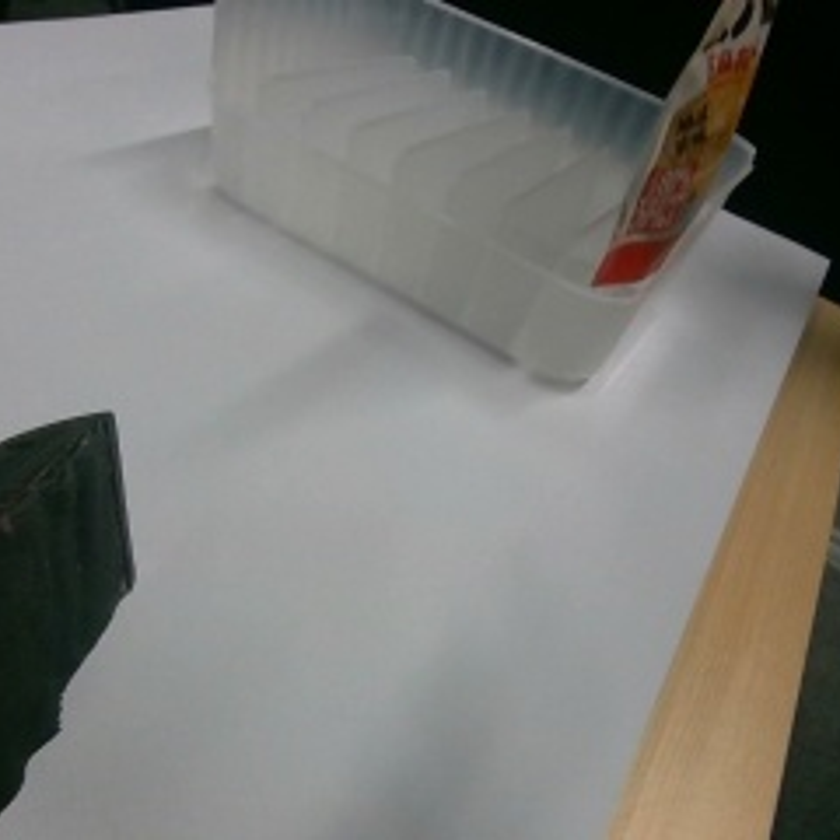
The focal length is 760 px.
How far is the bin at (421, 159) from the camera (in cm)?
34.4
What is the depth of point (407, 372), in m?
0.310
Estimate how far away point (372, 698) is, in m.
0.201
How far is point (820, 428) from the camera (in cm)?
39.3
